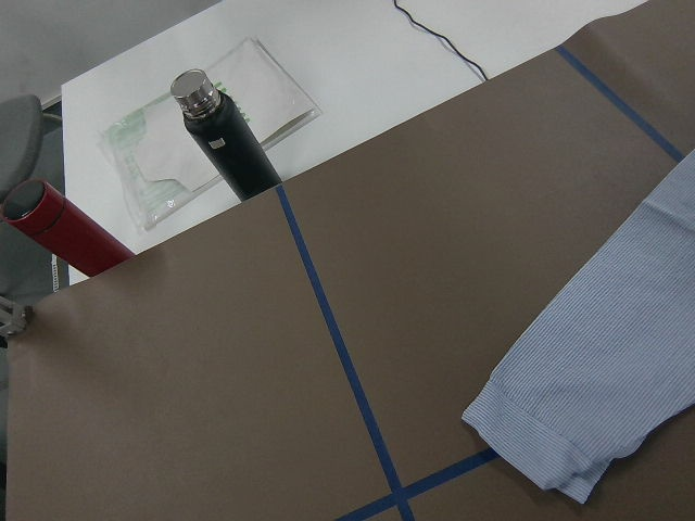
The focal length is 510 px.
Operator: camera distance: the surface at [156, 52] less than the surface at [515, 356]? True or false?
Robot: false
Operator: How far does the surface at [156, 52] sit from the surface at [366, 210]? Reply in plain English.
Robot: It comes to 76.0 cm.
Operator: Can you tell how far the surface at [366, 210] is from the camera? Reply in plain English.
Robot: 60.1 cm from the camera.
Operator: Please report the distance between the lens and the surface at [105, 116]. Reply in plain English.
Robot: Depth: 102.1 cm.
